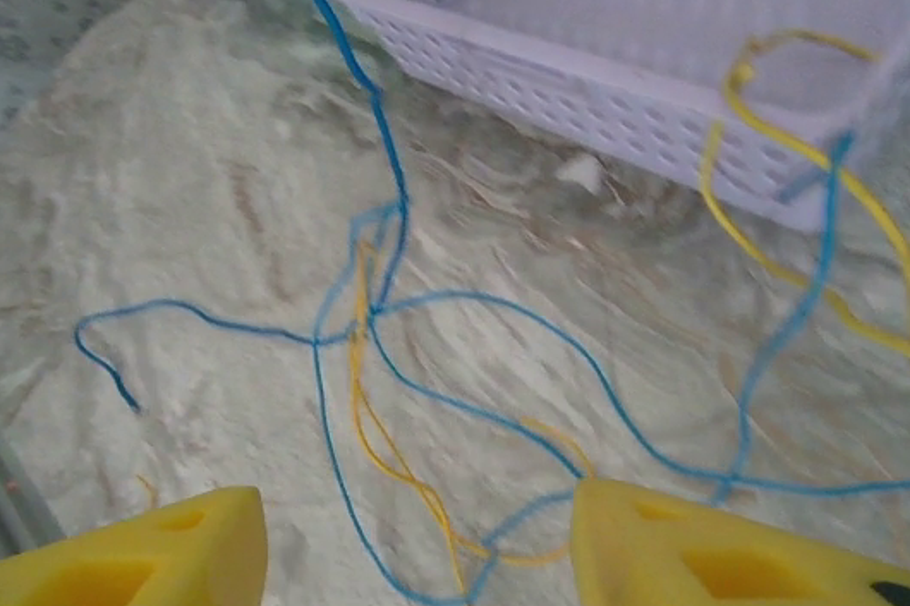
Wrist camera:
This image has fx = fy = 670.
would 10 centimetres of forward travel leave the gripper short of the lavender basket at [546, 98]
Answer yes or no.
Yes.
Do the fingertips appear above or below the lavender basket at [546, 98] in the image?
Below.
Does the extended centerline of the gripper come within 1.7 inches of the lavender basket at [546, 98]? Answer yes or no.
No.
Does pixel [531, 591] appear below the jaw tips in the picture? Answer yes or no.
Yes.
